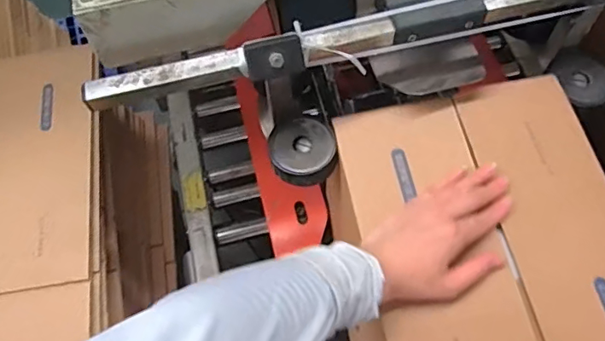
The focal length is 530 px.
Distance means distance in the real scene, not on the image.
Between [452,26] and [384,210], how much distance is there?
199 mm

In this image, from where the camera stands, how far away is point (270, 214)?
0.794 meters

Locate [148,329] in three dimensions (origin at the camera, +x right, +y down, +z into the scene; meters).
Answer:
(-0.084, 0.087, 0.293)

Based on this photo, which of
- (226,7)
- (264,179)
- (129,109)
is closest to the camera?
(226,7)

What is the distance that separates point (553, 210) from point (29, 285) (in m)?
0.583

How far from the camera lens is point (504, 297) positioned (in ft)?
1.613

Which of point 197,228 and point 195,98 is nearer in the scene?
point 197,228

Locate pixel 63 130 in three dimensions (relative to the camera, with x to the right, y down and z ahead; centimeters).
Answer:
(-31.3, -5.3, 69.0)

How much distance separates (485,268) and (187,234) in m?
0.540

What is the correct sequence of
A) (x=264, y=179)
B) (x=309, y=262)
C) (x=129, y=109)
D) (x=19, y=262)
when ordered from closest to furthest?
1. (x=309, y=262)
2. (x=19, y=262)
3. (x=264, y=179)
4. (x=129, y=109)

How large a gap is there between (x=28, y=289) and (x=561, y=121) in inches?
24.72

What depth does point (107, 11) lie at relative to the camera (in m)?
0.498

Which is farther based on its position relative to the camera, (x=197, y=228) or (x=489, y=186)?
(x=197, y=228)

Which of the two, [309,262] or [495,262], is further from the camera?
[495,262]

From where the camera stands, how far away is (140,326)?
0.295 m

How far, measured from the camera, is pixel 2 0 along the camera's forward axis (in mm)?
1282

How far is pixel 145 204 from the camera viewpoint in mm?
880

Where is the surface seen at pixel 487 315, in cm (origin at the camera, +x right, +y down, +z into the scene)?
(17.1, 13.4, 48.9)

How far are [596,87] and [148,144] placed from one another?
2.316 ft

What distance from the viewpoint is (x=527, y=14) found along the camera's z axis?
21.58 inches

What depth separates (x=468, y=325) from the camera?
485 millimetres

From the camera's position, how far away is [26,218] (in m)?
0.651

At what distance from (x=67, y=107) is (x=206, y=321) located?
19.82 inches
